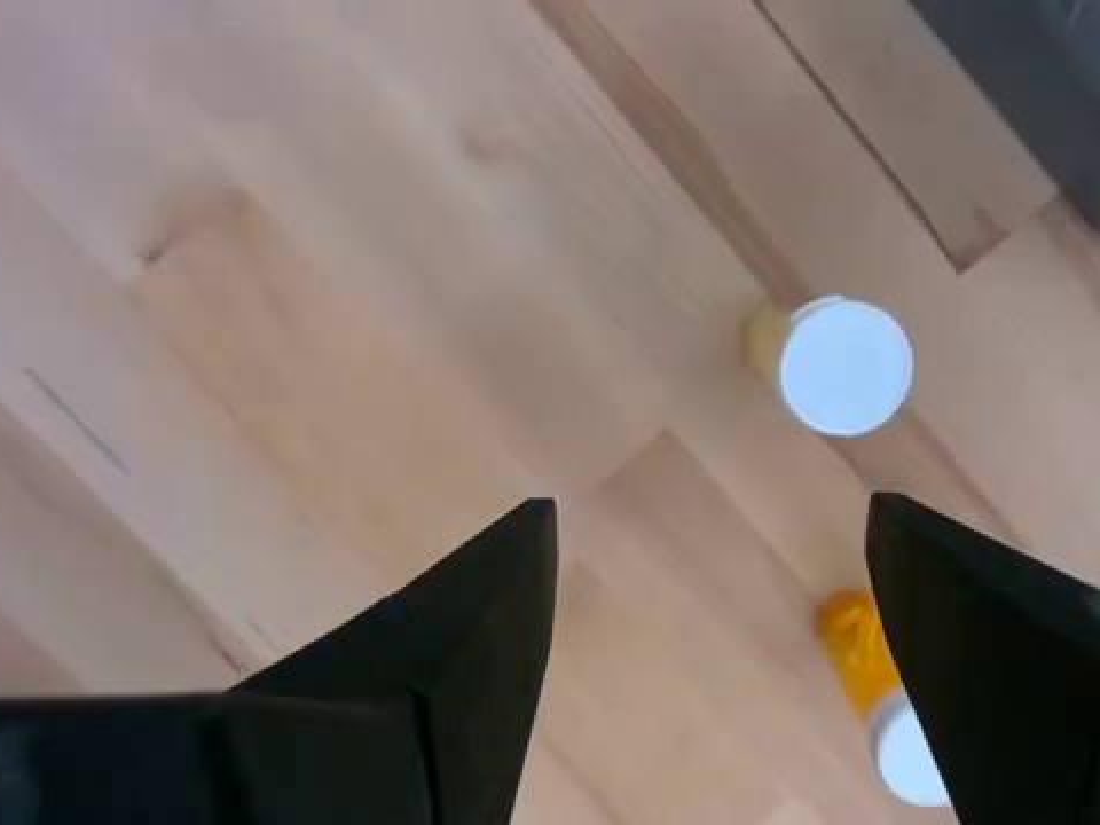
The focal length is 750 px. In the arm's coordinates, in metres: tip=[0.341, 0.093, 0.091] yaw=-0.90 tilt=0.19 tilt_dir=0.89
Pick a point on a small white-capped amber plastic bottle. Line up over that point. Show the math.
Small white-capped amber plastic bottle: at (846, 367)
Spot straight below the gripper: (710, 414)
Offset right in the image ≈ 0.024 m
Offset up in the image ≈ 0.019 m
Image right, in the arm's axes = (cos(yaw), sin(yaw)) = (cos(-0.90), sin(-0.90)) = (0.622, -0.783)
Image up, in the arm's axes = (-sin(yaw), cos(yaw)) = (0.783, 0.622)
Move = offset right · image right + offset up · image up = 0.024 · (0.622, -0.783) + 0.019 · (0.783, 0.622) = (0.030, -0.007) m
Target = tip + move = (0.341, 0.093) + (0.030, -0.007) = (0.371, 0.086) m
Length of the move = √(0.030² + (-0.007)²) = 0.031 m
Lined up before the move (within 0.02 m)? 0.031 ≥ 0.02, so no
